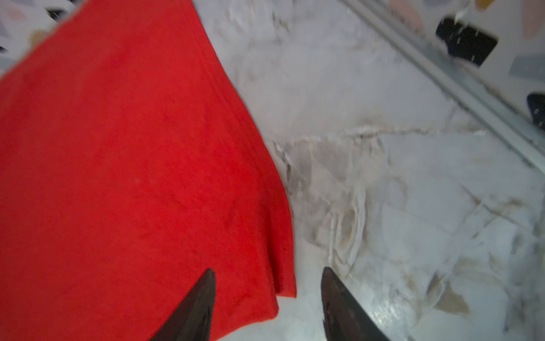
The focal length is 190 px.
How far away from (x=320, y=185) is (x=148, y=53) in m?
0.273

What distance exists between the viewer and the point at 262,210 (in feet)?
0.599

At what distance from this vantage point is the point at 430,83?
17.1cm

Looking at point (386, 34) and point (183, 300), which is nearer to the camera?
point (183, 300)

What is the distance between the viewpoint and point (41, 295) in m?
0.220

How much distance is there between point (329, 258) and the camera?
0.534 ft

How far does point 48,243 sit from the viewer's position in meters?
0.232

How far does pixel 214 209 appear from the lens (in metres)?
0.193

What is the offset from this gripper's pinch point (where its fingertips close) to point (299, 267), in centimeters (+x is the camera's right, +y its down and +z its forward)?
(2.8, 3.0, 7.2)

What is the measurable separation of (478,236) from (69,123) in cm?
46.0

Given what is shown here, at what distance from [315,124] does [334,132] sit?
0.77 inches

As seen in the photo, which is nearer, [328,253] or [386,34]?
[328,253]

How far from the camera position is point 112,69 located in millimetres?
264

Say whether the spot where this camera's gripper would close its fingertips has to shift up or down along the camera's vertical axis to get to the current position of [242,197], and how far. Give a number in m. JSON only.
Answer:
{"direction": "up", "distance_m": 0.024}

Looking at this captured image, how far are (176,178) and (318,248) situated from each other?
6.30 inches

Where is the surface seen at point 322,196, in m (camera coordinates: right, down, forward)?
(0.049, 0.024, 0.173)

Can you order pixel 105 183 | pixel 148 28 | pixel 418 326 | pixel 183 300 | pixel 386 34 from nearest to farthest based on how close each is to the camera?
pixel 183 300 → pixel 418 326 → pixel 386 34 → pixel 105 183 → pixel 148 28

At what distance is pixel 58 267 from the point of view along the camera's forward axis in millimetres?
222

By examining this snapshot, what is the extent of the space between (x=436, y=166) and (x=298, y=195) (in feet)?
0.379

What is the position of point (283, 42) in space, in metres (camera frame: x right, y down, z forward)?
(0.016, -0.131, 0.213)

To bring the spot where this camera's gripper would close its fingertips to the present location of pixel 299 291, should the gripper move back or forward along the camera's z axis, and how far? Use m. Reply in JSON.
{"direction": "forward", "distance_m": 0.069}

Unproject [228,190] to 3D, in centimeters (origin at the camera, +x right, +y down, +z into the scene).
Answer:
(-4.0, 2.1, 19.3)

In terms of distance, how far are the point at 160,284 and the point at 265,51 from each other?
25.6 centimetres

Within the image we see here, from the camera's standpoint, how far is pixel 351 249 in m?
0.160

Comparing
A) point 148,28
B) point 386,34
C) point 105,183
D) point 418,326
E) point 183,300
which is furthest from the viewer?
point 148,28

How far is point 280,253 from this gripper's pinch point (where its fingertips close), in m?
0.081

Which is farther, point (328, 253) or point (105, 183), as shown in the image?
point (105, 183)
